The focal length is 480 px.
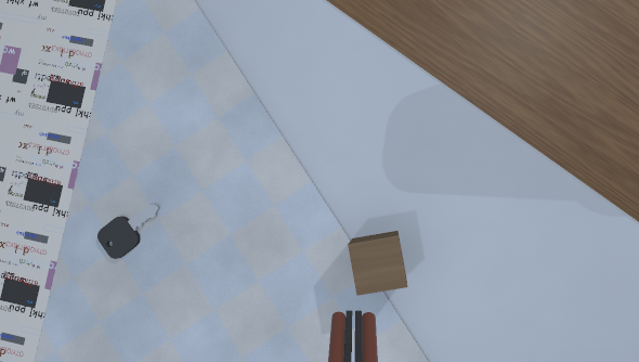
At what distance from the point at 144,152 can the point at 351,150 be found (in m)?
0.136

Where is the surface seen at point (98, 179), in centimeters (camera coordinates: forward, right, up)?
(32.8, -14.5, 0.2)

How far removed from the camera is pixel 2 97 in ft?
1.110

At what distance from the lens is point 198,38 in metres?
0.318

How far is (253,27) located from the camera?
315 mm

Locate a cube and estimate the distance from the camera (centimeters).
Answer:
(377, 262), 27.0 centimeters

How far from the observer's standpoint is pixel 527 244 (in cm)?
28.7

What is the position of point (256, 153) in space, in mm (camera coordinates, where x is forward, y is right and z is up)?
(311, -40, 18)

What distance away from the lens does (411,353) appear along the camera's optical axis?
296 mm

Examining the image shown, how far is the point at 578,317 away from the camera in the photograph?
283mm

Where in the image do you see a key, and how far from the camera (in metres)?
[125,232], 0.321 metres

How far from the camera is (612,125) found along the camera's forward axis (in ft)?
3.766

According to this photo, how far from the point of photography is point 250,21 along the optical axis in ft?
1.033
